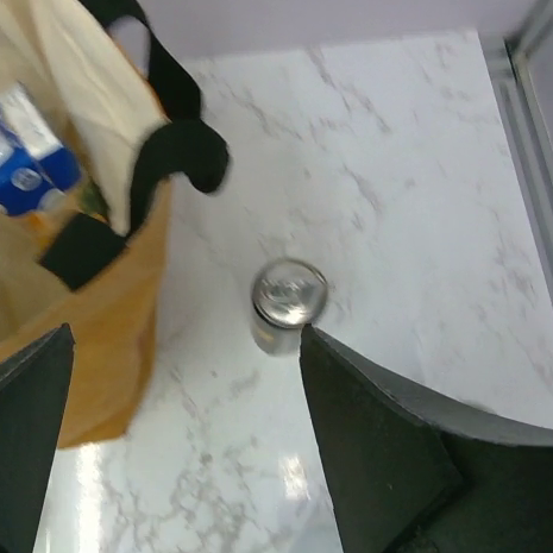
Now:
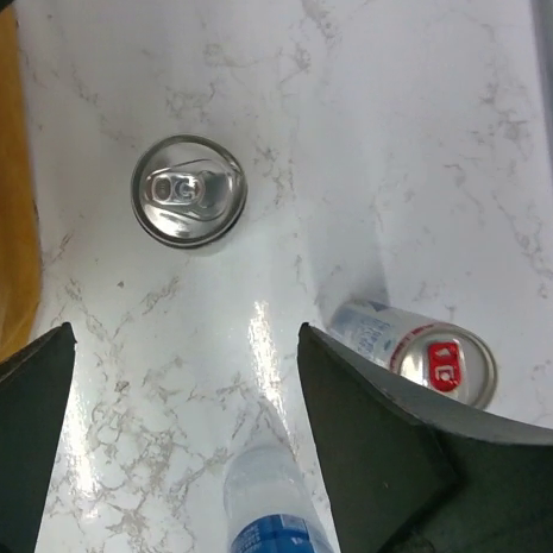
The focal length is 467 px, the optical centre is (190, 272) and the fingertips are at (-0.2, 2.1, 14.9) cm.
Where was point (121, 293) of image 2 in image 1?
[214, 380]
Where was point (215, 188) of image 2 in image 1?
[308, 293]
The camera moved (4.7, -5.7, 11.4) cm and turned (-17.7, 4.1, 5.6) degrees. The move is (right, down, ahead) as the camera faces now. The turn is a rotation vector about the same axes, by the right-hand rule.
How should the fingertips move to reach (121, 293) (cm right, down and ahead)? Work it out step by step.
In image 1: (214, 380)
Lens distortion: small
Corrected for the turn = (214, 380) rotated by (17.7, -4.1, -5.6) degrees = (183, 233)
Disparity in x = 183 - 121 = 62 px
Pixels from centre = 183 - 190 = -7 px
Depth = (focal length · move right - pixels from centre · move ahead) / disparity = (467 · 4.7 - (-7) · 11.4) / 62 = (2194.9 - (-79.8)) / 62 = 2274.7 / 62 = 36.7 cm
Right of the camera = (x - centre x) · depth / focal length = (121 - 190) · 36.7 / 467 = -5.4 cm
Down from the camera = (y - centre y) · depth / focal length = (293 - 272) · 36.7 / 467 = 1.7 cm
From the fingertips = (right, down, depth) - fingertips = (-5.4, 1.7, 36.7) - (-0.2, 2.1, 14.9) = (-5.2, -0.4, 21.8) cm
Between the fingers? no
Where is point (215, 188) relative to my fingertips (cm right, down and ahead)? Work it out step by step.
In image 1: (308, 293)
Lens distortion: small
Corrected for the turn = (308, 293) rotated by (17.7, -4.1, -5.6) degrees = (271, 136)
Disparity in x = 271 - 215 = 56 px
Pixels from centre = 271 - 190 = 81 px
Depth = (focal length · move right - pixels from centre · move ahead) / disparity = (467 · 4.7 - 81 · 11.4) / 56 = (2194.9 - 923.4) / 56 = 1271.5 / 56 = 22.7 cm
Right of the camera = (x - centre x) · depth / focal length = (215 - 190) · 22.7 / 467 = 1.2 cm
Down from the camera = (y - centre y) · depth / focal length = (188 - 272) · 22.7 / 467 = -4.1 cm
From the fingertips = (right, down, depth) - fingertips = (1.2, -4.1, 22.7) - (-0.2, 2.1, 14.9) = (1.4, -6.2, 7.8) cm
Between the fingers? no
